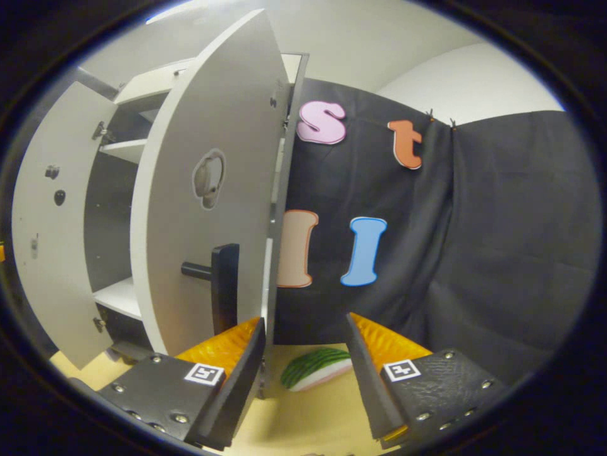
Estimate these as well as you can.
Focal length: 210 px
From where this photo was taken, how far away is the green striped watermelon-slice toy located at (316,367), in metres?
0.507 metres
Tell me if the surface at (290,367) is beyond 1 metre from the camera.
no
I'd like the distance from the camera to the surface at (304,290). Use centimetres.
71.2 centimetres
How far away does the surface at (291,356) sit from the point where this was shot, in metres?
0.655 metres
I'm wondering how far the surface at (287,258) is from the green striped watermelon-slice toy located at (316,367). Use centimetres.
44.3 centimetres
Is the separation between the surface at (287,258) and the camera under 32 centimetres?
no
